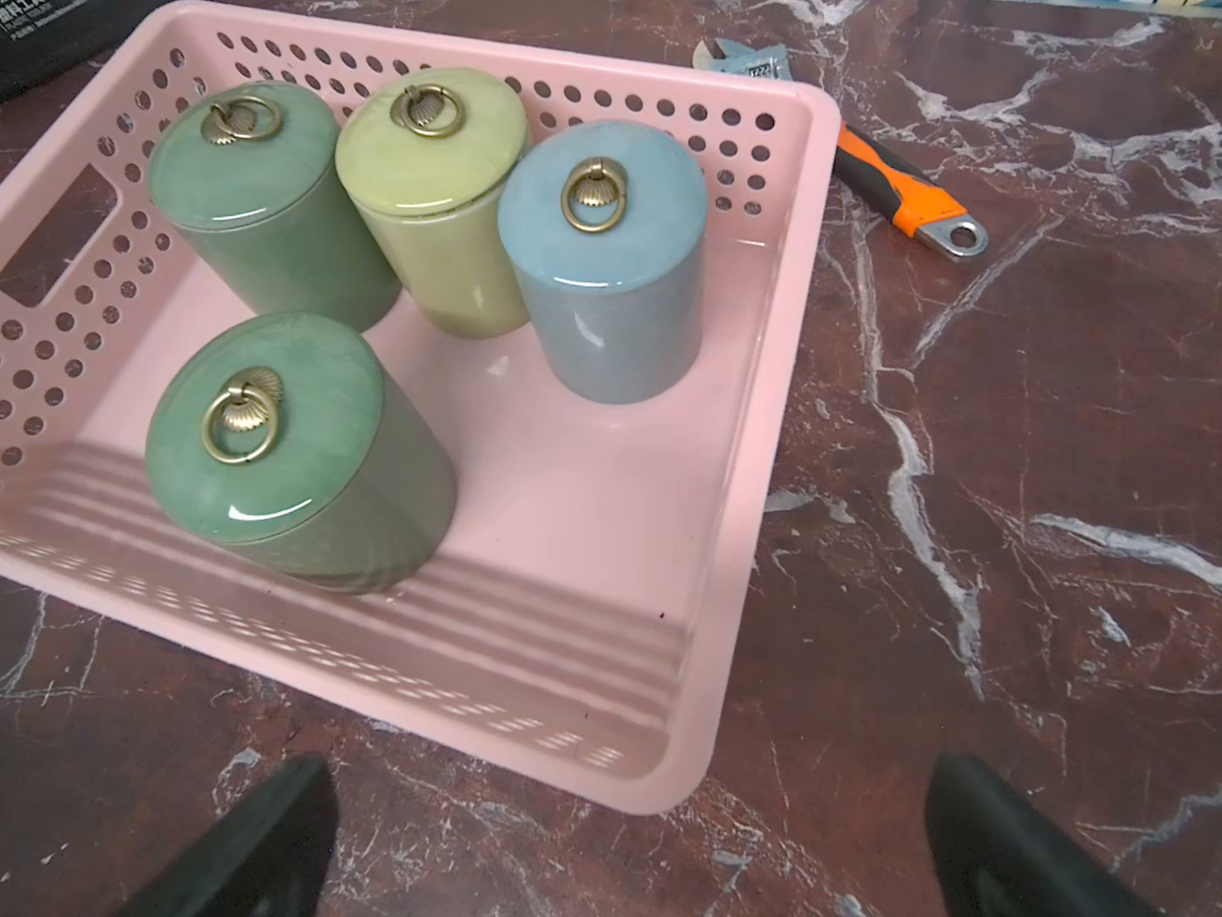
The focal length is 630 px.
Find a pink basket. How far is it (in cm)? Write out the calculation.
Pixel: (551, 650)
Opposite edges: (222, 659), (455, 38)
Apparent span = sqrt((455 - 222)**2 + (659 - 38)**2) = 663 px
Real span ~ 25.7 cm
Depth = focal length * real span / apparent span = 630 * 25.7 / 663 = 24.4 cm
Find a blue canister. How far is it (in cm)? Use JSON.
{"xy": [607, 198], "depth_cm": 22.4}
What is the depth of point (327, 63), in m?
0.32
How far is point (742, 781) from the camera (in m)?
0.23
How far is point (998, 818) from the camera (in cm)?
7.9
